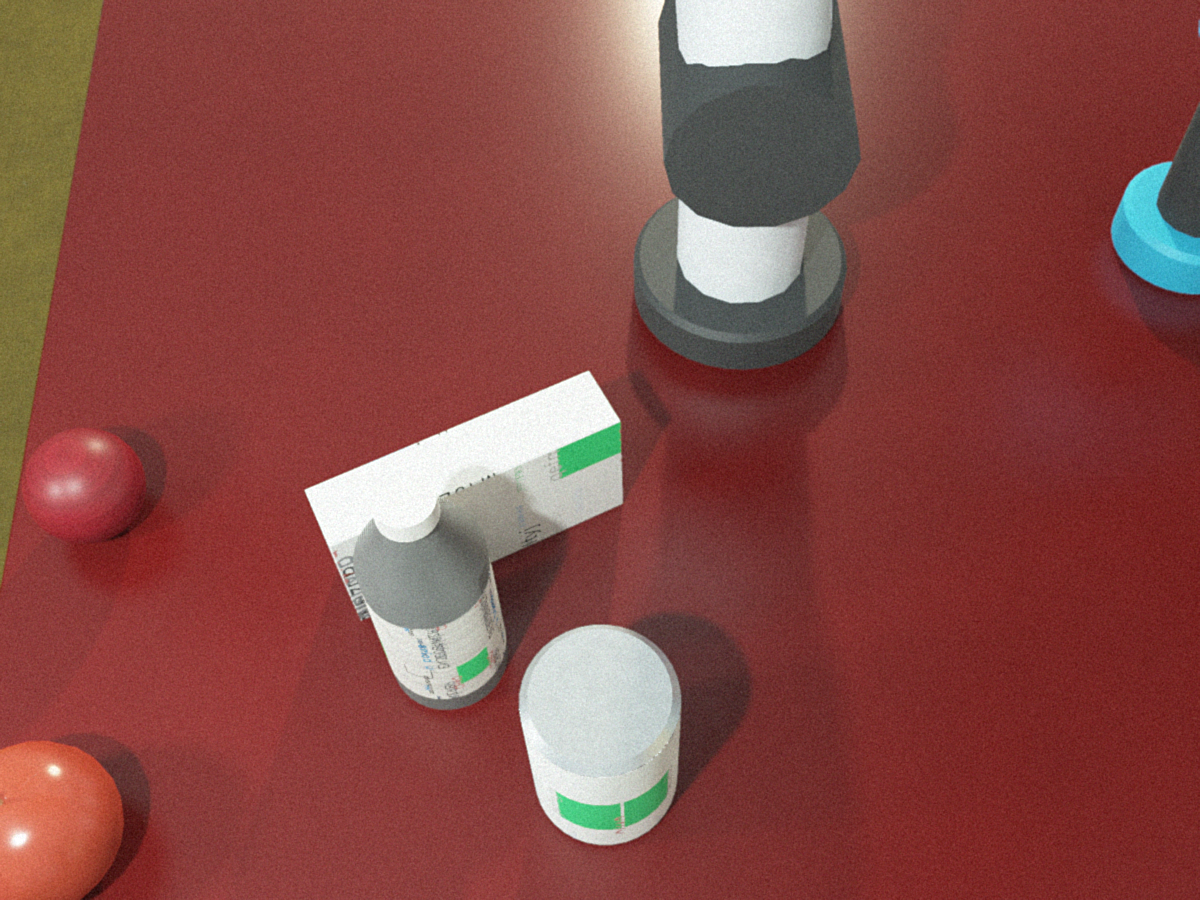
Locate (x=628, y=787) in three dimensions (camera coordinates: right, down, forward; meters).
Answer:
(0.013, 0.154, 0.598)

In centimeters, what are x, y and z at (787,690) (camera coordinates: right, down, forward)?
(10.2, 13.0, 71.2)

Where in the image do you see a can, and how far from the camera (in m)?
(602, 732), 0.587 m

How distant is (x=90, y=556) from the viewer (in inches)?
30.35

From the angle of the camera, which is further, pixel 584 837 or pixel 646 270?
pixel 646 270

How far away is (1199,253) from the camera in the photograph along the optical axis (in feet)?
2.710

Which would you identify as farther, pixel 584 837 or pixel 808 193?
pixel 808 193

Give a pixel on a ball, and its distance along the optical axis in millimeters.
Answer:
(84, 485), 727 millimeters

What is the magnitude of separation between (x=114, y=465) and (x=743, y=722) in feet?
1.239

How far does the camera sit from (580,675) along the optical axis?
0.602 metres

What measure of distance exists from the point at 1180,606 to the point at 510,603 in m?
0.375

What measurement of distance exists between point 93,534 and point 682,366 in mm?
365

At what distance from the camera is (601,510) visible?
773 mm

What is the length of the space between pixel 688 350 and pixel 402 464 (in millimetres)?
218

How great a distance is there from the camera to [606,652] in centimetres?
60.8

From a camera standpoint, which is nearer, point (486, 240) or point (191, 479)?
point (191, 479)

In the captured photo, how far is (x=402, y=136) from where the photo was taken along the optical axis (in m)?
0.955

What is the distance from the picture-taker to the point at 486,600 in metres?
0.647

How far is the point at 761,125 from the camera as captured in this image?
2.201 ft
